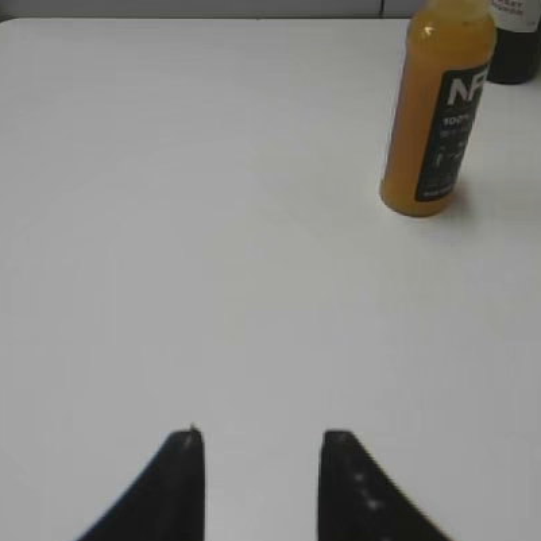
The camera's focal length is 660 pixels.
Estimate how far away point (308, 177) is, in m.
0.463
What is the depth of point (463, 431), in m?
0.332
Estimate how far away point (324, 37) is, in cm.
58.1
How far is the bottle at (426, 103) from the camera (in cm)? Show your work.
Real size ≈ 4.3 cm
Edge pixels: (398, 99), (475, 112)
Apparent size = √((475 − 398)² + (112 − 99)²) = 78 px
Depth = focal length × real size / apparent size = 660 × 4.3 / 78 = 36.4 cm
